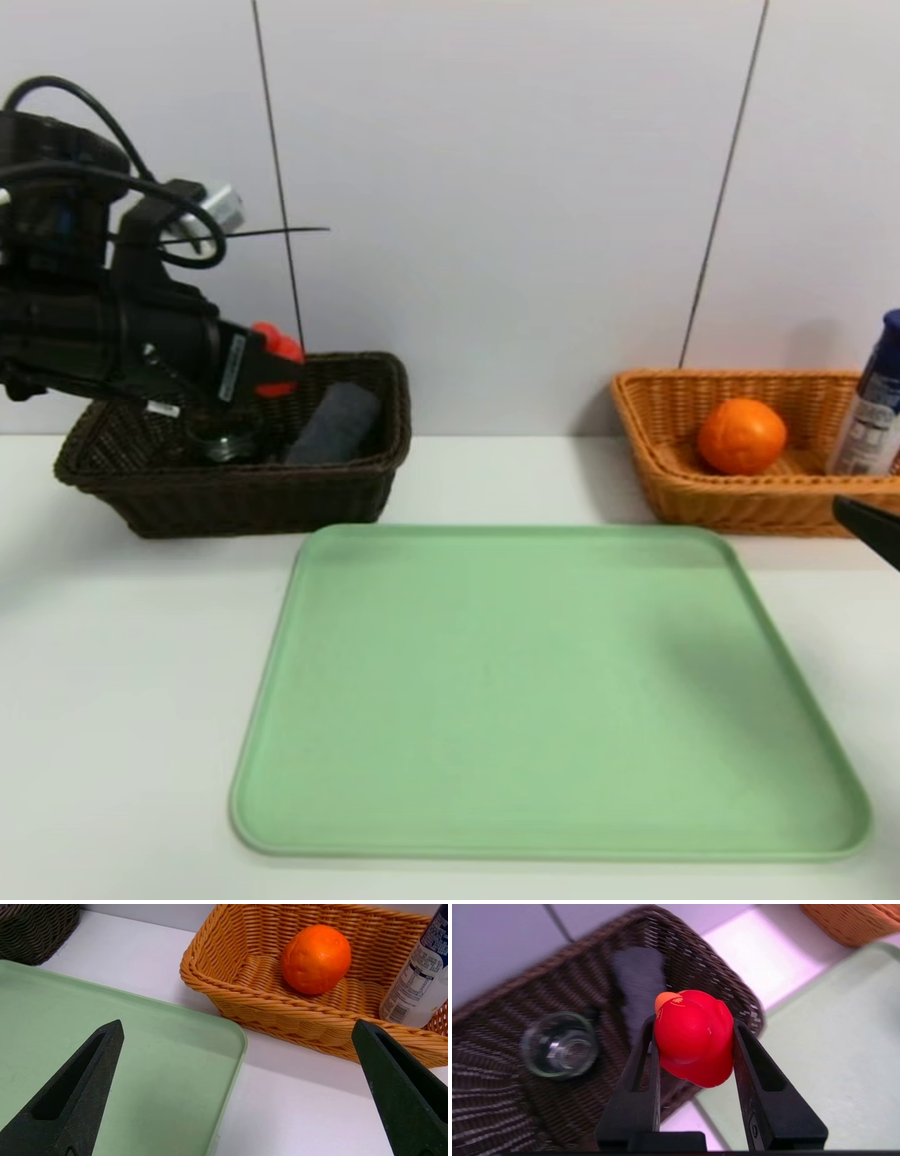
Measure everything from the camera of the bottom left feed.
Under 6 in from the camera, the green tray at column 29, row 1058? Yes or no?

No.

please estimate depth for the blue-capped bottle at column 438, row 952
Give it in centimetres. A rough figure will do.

Roughly 26 cm.

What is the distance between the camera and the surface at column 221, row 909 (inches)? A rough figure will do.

Roughly 14 in.

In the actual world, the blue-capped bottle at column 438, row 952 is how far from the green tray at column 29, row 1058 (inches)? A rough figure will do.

Roughly 16 in.

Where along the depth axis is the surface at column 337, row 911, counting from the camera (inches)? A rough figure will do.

Roughly 14 in.

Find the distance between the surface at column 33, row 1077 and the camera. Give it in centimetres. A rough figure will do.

Roughly 30 cm.

